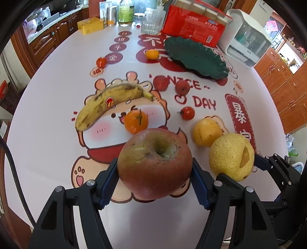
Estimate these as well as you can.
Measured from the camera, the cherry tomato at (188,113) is 213 millimetres away.
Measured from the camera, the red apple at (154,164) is 82 millimetres away.
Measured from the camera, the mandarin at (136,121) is 171 millimetres away.
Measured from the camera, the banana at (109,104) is 194 millimetres away.
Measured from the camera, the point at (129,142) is 95 millimetres away.
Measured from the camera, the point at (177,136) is 106 millimetres away.
